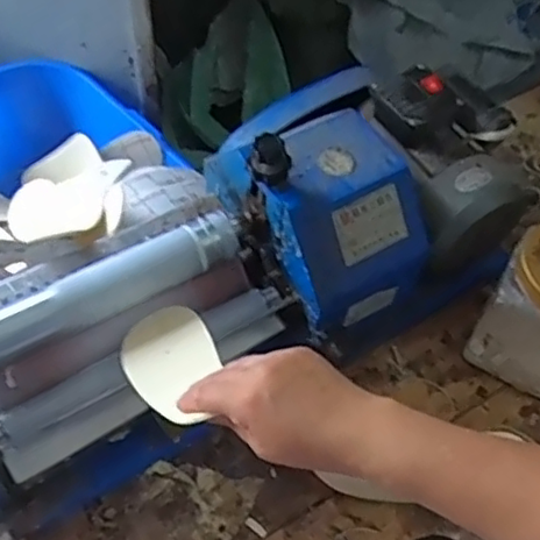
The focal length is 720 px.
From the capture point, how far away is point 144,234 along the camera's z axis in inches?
31.01

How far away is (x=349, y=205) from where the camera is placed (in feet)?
2.31

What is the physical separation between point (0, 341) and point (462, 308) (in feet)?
1.77

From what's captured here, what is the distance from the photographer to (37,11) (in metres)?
1.19

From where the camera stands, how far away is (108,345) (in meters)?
0.69

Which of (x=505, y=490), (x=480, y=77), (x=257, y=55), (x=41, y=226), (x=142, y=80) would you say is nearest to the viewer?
(x=505, y=490)

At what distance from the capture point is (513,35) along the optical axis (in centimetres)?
146.7

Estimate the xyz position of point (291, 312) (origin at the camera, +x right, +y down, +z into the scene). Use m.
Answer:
(0.023, 0.045, 0.758)

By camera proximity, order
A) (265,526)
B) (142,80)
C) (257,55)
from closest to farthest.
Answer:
(265,526)
(142,80)
(257,55)

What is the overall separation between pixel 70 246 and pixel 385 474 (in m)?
0.50

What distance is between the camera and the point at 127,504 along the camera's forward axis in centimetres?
73.3

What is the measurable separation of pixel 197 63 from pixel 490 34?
64.7 cm

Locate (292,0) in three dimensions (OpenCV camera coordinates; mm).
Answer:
(53, -624, 1689)

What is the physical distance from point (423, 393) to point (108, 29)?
0.75 meters

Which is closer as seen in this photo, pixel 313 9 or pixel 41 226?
pixel 41 226

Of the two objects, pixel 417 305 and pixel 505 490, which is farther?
pixel 417 305

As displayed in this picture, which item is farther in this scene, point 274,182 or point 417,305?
point 417,305

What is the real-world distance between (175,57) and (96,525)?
1.32m

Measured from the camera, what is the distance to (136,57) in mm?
1168

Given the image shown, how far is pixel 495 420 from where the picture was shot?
808mm

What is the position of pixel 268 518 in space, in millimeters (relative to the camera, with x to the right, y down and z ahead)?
(-2, 258, 743)

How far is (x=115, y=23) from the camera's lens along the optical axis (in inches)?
44.79

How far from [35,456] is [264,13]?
52.55 inches
